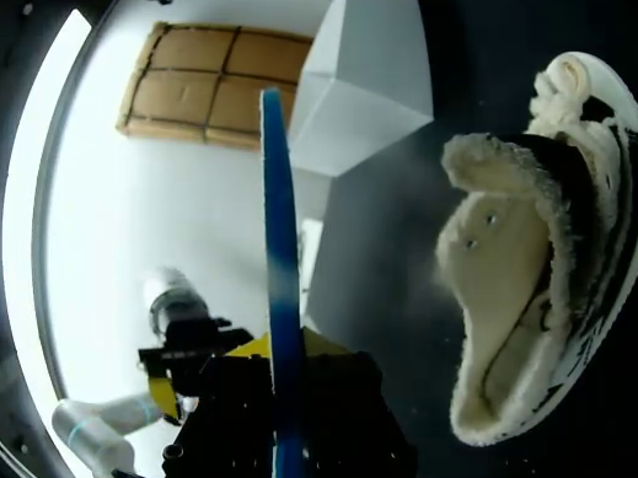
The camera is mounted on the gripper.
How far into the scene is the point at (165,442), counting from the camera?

47 inches

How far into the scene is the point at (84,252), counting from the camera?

47 inches

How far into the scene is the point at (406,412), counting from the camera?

9 inches

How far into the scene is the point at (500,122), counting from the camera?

7 inches

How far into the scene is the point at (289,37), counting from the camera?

48 inches

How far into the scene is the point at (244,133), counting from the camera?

50 inches

